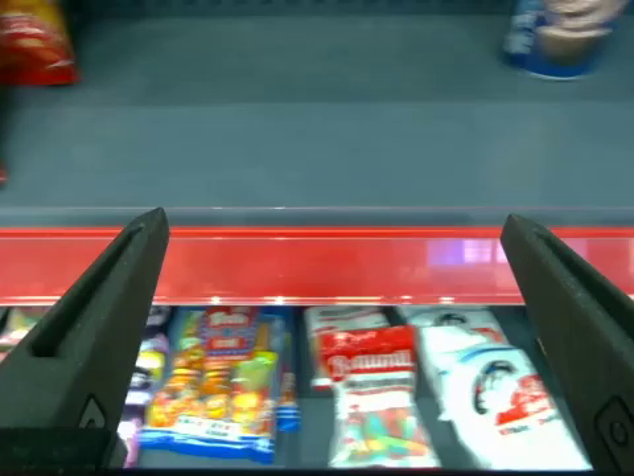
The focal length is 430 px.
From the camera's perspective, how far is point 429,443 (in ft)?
1.47

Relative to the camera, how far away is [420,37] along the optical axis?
0.32 meters

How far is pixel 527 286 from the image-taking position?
117mm

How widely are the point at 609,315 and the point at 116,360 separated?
0.10 m

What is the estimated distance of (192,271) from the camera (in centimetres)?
17.8

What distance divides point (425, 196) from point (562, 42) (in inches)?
6.13

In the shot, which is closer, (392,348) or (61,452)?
(61,452)

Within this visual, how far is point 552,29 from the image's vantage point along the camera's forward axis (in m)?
0.26

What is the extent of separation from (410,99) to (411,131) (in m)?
0.04

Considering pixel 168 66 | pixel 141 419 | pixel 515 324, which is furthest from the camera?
pixel 515 324

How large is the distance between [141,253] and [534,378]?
0.45 metres

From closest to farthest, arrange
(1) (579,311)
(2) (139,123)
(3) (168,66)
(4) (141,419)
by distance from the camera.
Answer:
(1) (579,311), (2) (139,123), (3) (168,66), (4) (141,419)

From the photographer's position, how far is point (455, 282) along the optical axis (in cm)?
18.0

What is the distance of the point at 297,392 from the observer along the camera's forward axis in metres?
0.48

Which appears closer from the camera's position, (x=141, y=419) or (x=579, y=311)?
(x=579, y=311)

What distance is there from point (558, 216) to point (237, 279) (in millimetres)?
134

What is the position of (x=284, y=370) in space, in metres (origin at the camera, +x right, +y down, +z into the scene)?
(-0.036, 0.148, 0.483)

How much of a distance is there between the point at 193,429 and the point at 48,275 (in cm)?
30.1

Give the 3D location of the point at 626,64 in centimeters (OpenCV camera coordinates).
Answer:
(20.3, -11.4, 29.2)

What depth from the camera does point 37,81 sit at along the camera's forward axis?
0.27 m

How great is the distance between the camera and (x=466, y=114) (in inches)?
9.53

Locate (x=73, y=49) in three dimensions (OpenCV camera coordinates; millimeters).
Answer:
(-174, -134, 307)
